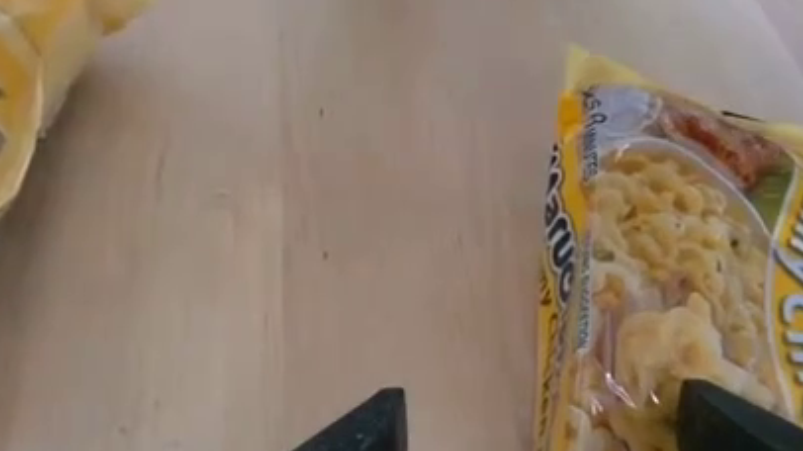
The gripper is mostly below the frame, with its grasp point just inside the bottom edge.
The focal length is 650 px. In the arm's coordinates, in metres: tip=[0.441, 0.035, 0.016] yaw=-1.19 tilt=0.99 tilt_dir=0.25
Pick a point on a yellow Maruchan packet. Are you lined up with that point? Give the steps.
Yellow Maruchan packet: pixel (766, 266)
Where the gripper would land if lowered straight down: (539, 429)
Gap right in the picture ≈ 0.044 m
Gap up in the picture ≈ 0.032 m
Picture right, in the arm's axes = (cos(yaw), sin(yaw)) = (cos(-1.19), sin(-1.19)) = (0.372, -0.928)
Picture up, in the arm's axes = (-sin(yaw), cos(yaw)) = (0.928, 0.372)
Move = gap right × picture right + gap up × picture up = 0.044 × (0.372, -0.928) + 0.032 × (0.928, 0.372) = (0.046, -0.029) m
Goal = tip + move = (0.441, 0.035) + (0.046, -0.029) = (0.487, 0.006) m
Length of the move = √(0.046² + (-0.029)²) = 0.054 m
Lined up (within 0.02 m)? 0.054 ≥ 0.02, so no
